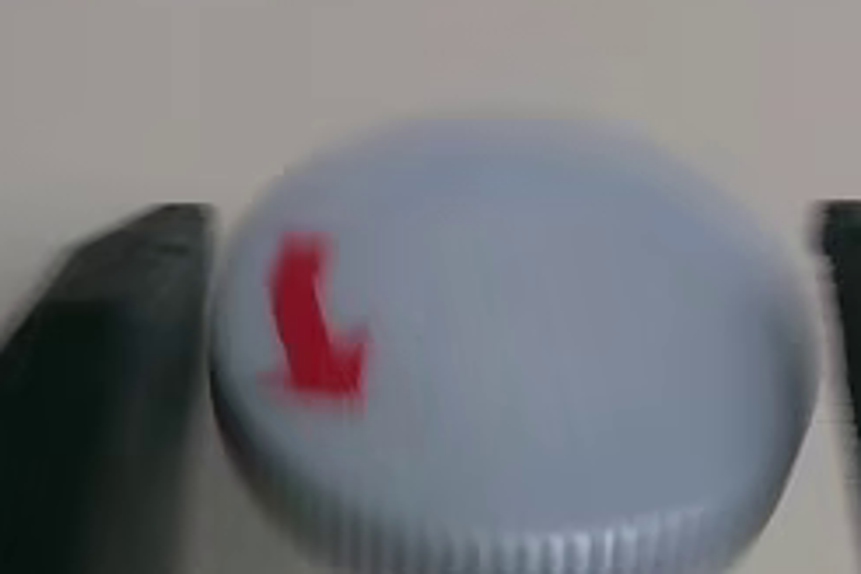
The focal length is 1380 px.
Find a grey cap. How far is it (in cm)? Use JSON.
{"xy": [519, 358], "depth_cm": 10.8}
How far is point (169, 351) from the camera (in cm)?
10.2
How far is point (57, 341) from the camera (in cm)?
9.4
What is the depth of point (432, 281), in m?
0.113
